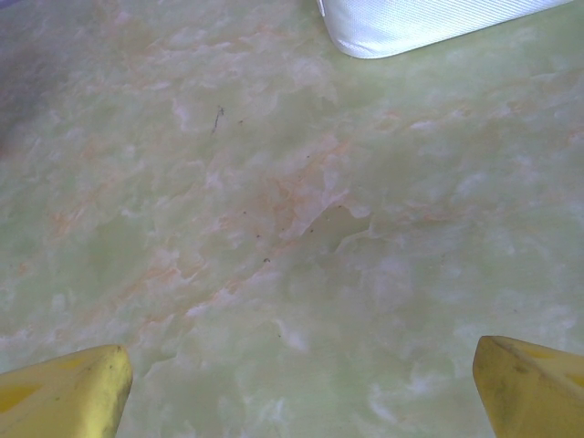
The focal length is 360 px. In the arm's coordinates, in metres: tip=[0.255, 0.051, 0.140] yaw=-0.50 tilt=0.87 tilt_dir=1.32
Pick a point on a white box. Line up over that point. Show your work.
White box: pixel (419, 23)
Where the gripper would land: (362, 362)
Gap right in the picture ~ 0.064 m
Gap up in the picture ~ 0.219 m
Picture right, in the arm's axes = (cos(yaw), sin(yaw)) = (cos(-0.50), sin(-0.50)) = (0.878, -0.479)
Picture up, in the arm's axes = (-sin(yaw), cos(yaw)) = (0.479, 0.878)
Move = gap right * picture right + gap up * picture up = 0.064 * (0.878, -0.479) + 0.219 * (0.479, 0.878) = (0.161, 0.162) m
New position = tip + move = (0.255, 0.051) + (0.161, 0.162) = (0.416, 0.213) m
Distance to move = sqrt(0.161**2 + 0.162**2) = 0.228 m
Lined up before moving (within 0.02 m)? 0.228 >= 0.02, so no
